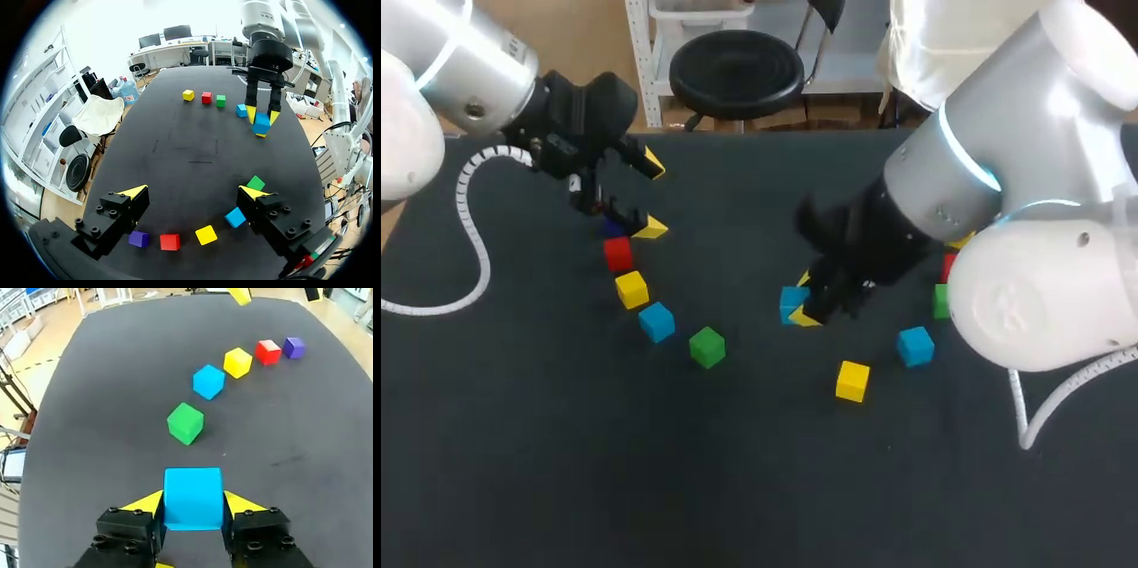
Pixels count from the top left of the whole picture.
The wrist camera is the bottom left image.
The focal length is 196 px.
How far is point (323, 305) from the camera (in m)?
2.52
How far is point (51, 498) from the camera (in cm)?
17.8
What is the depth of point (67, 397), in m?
0.26
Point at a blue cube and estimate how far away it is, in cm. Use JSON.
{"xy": [194, 498], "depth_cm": 9.1}
